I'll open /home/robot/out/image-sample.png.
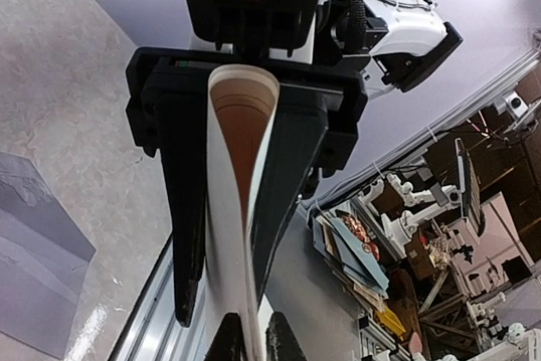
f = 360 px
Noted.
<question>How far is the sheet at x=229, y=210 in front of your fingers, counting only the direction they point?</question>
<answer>1.8 centimeters</answer>
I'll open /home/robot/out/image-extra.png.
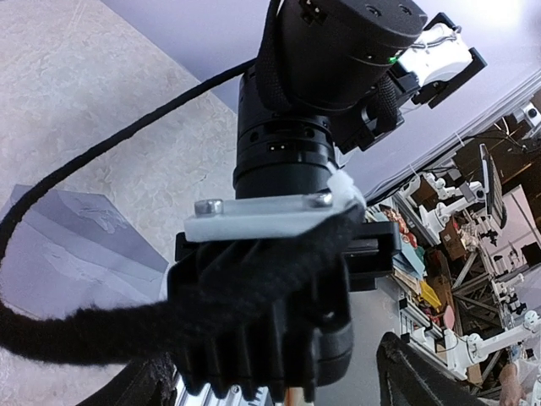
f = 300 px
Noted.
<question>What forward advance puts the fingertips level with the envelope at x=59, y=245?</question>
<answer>16.7 centimeters</answer>
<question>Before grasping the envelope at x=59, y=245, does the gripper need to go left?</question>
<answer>yes</answer>
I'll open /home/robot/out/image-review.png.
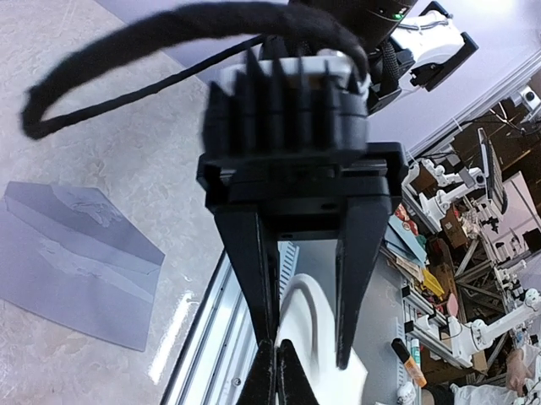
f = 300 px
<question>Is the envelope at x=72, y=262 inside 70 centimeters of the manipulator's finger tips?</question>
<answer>yes</answer>
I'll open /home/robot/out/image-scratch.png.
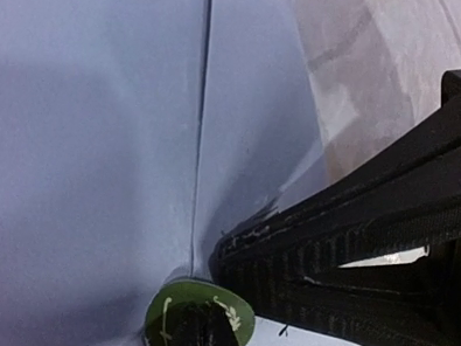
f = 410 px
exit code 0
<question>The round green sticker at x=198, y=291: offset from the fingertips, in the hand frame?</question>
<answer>0.1 centimeters left, then 1.0 centimeters up, then 0.2 centimeters forward</answer>
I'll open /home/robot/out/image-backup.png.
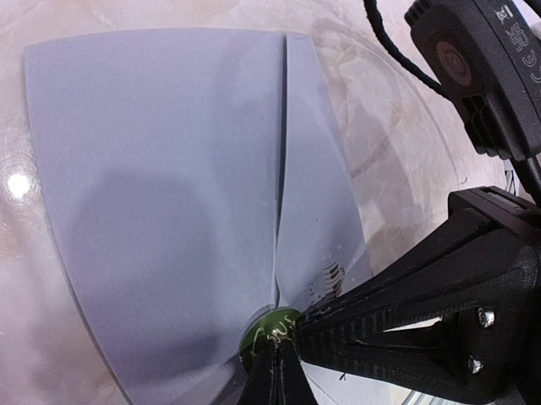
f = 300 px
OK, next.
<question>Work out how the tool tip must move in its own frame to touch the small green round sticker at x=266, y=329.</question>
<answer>0.3 centimeters left, then 0.7 centimeters up, then 0.4 centimeters forward</answer>
